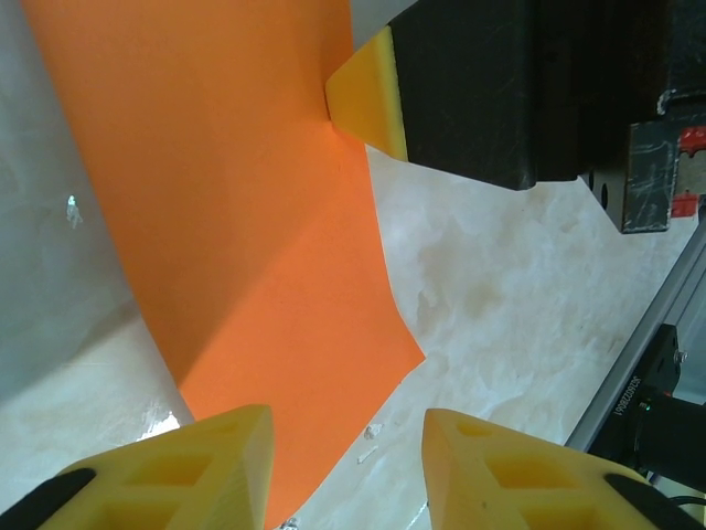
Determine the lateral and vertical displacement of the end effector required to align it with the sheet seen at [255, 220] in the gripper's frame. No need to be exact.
left 3 centimeters; up 3 centimeters
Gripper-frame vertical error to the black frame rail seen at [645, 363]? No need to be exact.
down 16 centimeters
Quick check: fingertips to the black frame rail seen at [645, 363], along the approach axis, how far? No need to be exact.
23 centimeters
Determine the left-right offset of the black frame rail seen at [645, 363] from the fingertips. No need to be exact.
right 26 centimeters
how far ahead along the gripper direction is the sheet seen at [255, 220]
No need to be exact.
6 centimeters
